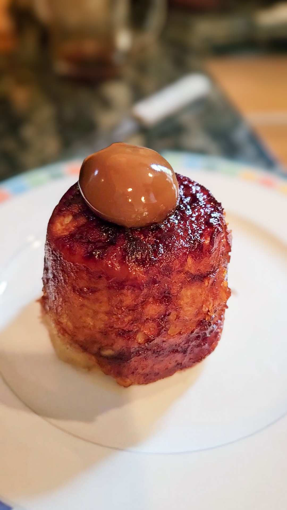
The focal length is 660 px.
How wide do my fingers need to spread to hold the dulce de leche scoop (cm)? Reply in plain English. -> I'd estimate 3.5 cm.
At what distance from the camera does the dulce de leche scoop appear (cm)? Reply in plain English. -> 22.6 cm.
